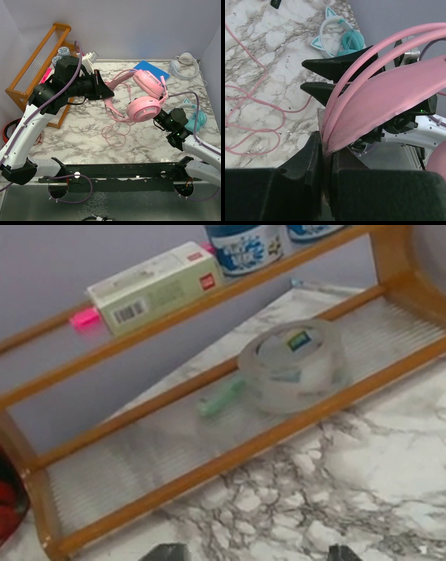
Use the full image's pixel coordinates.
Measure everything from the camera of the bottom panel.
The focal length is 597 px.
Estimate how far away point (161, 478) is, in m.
0.62
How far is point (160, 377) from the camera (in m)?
0.81
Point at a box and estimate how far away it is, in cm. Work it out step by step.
Location: (155, 286)
Endpoints: (100, 313), (216, 259)
Size in pixels = √((216 - 100)² + (313 - 259)²) = 128 px
True size ≈ 11.3 cm
Depth = focal length · true size / size in pixels = 597 · 11.3 / 128 = 52.7 cm
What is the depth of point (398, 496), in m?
0.51
